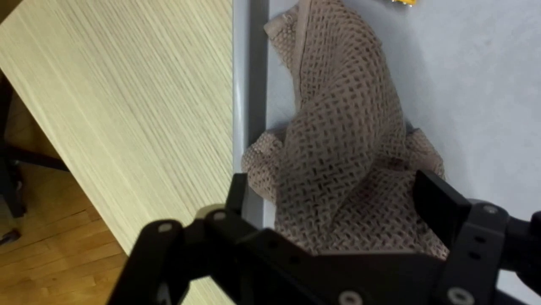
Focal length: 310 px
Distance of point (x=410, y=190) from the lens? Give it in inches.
Close to 6.1 in.
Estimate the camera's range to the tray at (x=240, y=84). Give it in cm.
Roughly 20.9 cm.
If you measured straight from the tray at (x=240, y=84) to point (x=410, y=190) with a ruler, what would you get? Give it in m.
Just about 0.124 m.
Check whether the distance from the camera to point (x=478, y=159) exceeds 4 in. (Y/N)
Y
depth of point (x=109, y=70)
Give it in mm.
About 252 mm.
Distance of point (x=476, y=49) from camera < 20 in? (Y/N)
Y
